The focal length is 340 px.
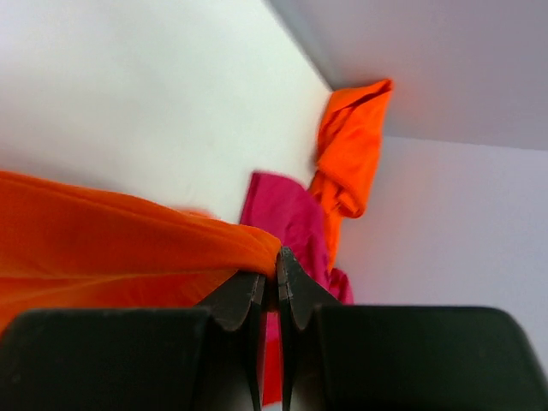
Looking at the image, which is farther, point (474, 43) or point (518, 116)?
point (518, 116)

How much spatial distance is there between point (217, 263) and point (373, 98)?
0.411m

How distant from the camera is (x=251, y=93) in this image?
383 mm

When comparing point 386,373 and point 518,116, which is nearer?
point 386,373

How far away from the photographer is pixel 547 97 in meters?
0.378

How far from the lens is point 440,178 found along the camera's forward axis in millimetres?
541

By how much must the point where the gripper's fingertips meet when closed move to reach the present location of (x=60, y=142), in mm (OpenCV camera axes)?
(-156, -66, 98)

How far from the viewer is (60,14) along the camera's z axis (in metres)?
0.231

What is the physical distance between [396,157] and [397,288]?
0.742 ft

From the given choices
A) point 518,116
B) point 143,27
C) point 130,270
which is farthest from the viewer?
point 518,116

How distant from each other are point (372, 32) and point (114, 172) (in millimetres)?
319

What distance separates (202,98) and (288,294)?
28.9 cm

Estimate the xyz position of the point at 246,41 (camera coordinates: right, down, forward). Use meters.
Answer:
(-0.027, -0.176, 0.362)

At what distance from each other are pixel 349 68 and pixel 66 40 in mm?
353

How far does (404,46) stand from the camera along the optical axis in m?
0.388

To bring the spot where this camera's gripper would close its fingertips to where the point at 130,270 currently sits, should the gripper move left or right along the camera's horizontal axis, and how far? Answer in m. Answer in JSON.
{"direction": "left", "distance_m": 0.062}

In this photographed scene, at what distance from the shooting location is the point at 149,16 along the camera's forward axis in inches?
10.93

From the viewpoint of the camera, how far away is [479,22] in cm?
31.9

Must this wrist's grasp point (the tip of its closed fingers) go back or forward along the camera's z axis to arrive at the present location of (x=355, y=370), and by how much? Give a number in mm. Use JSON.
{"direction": "back", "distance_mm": 112}

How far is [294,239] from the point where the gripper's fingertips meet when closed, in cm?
30.7

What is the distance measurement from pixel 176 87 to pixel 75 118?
0.095m

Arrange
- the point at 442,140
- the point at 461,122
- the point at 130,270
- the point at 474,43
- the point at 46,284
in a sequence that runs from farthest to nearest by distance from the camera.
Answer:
1. the point at 442,140
2. the point at 461,122
3. the point at 474,43
4. the point at 46,284
5. the point at 130,270

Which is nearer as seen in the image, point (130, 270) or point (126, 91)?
point (130, 270)

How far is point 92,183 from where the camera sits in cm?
26.9

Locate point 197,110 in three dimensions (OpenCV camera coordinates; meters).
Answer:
(-0.073, -0.092, 0.333)

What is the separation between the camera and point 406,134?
58.2 centimetres

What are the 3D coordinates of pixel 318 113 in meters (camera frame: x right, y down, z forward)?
(0.070, -0.132, 0.492)
